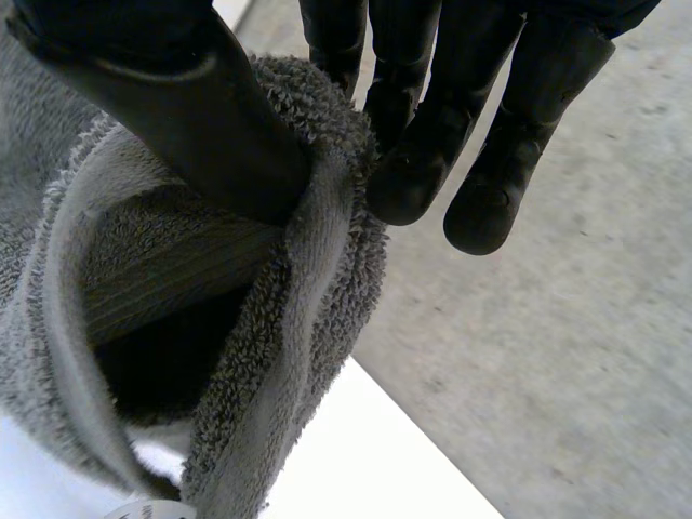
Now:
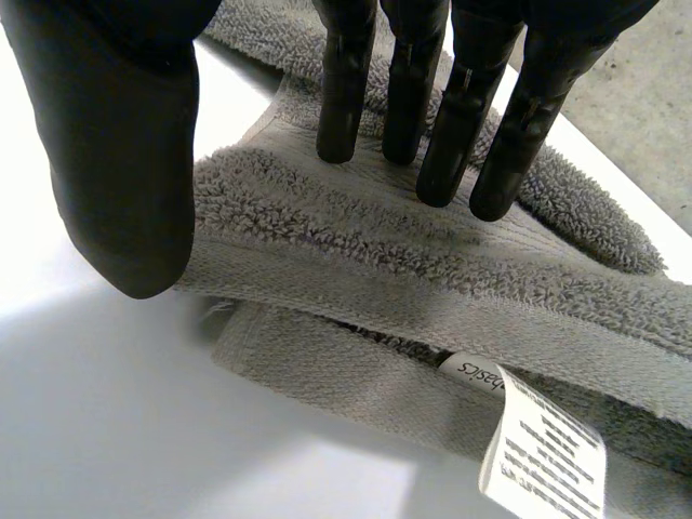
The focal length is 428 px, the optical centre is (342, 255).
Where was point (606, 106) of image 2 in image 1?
[438, 413]
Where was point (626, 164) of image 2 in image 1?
[460, 463]
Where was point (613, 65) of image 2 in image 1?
[438, 382]
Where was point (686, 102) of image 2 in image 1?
[491, 418]
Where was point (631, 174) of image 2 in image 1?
[465, 472]
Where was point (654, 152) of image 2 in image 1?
[478, 455]
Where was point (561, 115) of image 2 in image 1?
[407, 416]
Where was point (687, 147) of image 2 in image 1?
[499, 454]
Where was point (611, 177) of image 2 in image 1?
[447, 484]
